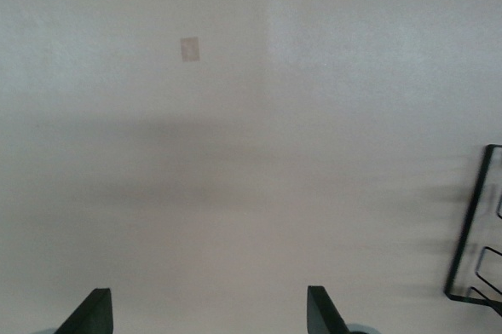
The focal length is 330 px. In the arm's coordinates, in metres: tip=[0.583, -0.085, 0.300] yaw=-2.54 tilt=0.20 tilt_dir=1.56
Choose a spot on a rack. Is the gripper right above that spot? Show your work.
Rack: pixel (472, 233)
Where the gripper would land: (250, 157)
Error right in the image ≈ 0.308 m
Error up in the image ≈ -0.105 m
Image right, in the arm's axes = (cos(yaw), sin(yaw)) = (cos(-2.54), sin(-2.54)) = (-0.824, -0.566)
Image up, in the arm's axes = (-sin(yaw), cos(yaw)) = (0.566, -0.824)
Move = error right · image right + error up · image up = 0.308 · (-0.824, -0.566) + (-0.105) · (0.566, -0.824) = (-0.313, -0.088) m
New position = tip + move = (0.583, -0.085) + (-0.313, -0.088) = (0.270, -0.173) m
Distance to move = √((-0.313)² + (-0.088)²) = 0.325 m
Lined up (within 0.02 m)? 0.325 ≥ 0.02, so no
